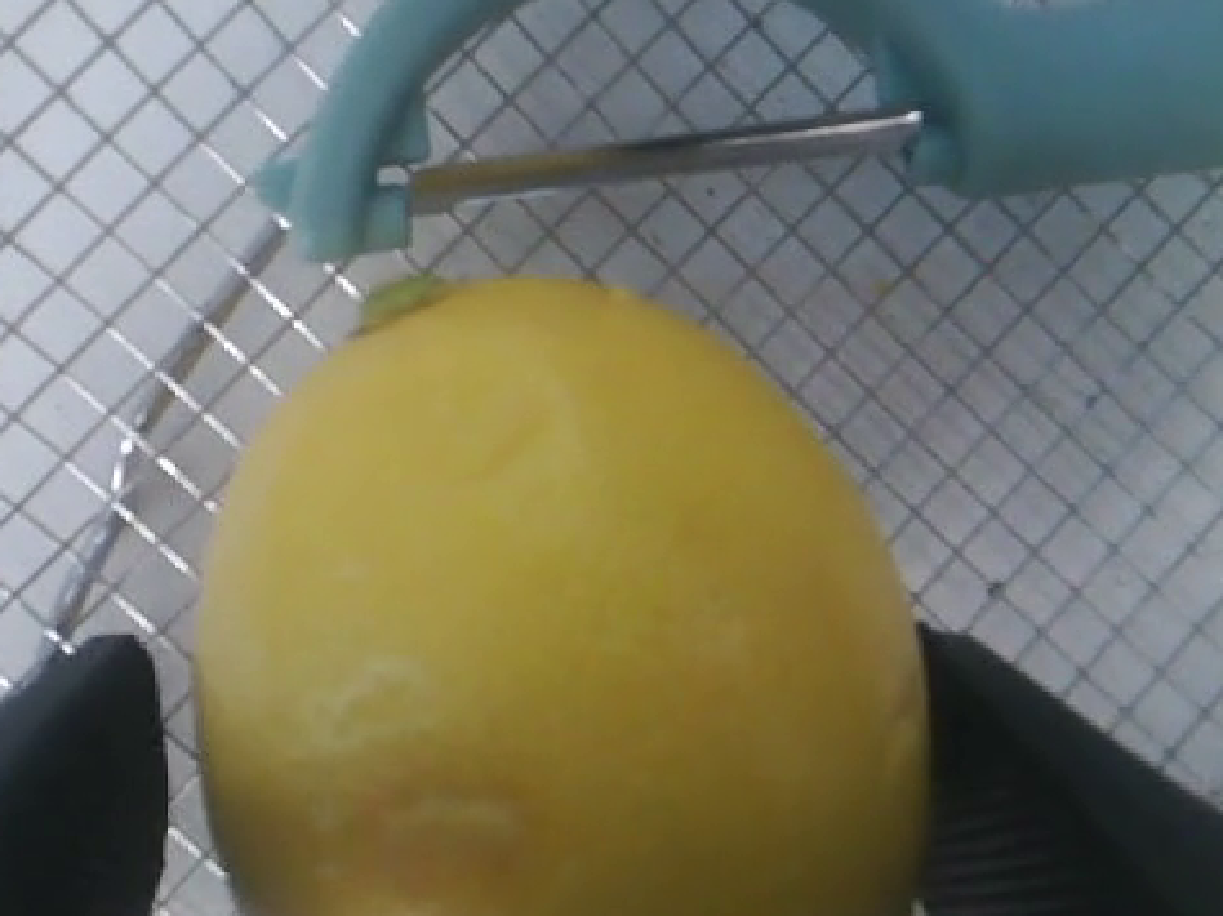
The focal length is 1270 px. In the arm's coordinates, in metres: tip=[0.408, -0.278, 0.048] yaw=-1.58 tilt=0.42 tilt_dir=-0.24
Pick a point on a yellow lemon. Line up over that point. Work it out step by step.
Yellow lemon: at (561, 674)
Where the gripper would land: (531, 725)
Error right in the image ≈ -0.002 m
Error up in the image ≈ 0.011 m
Image right, in the arm's axes = (cos(yaw), sin(yaw)) = (cos(-1.58), sin(-1.58)) = (-0.009, -1.000)
Image up, in the arm's axes = (-sin(yaw), cos(yaw)) = (1.000, -0.009)
Move = error right × image right + error up × image up = -0.002 × (-0.009, -1.000) + 0.011 × (1.000, -0.009) = (0.011, 0.002) m
Target = tip + move = (0.408, -0.278) + (0.011, 0.002) = (0.419, -0.276) m
Length of the move = √(0.011² + 0.002²) = 0.011 m
Already lined up (within 0.02 m)? 0.011 < 0.02, so yes
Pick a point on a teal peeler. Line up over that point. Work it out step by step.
Teal peeler: at (930, 42)
Where the gripper would land: (531, 725)
Error right in the image ≈ 0.036 m
Error up in the image ≈ 0.064 m
Image right, in the arm's axes = (cos(yaw), sin(yaw)) = (cos(-1.58), sin(-1.58)) = (-0.009, -1.000)
Image up, in the arm's axes = (-sin(yaw), cos(yaw)) = (1.000, -0.009)
Move = error right × image right + error up × image up = 0.036 × (-0.009, -1.000) + 0.064 × (1.000, -0.009) = (0.064, -0.037) m
Target = tip + move = (0.408, -0.278) + (0.064, -0.037) = (0.472, -0.315) m
Length of the move = √(0.064² + (-0.037)²) = 0.074 m
Already lined up (within 0.02 m)? 0.074 ≥ 0.02, so no
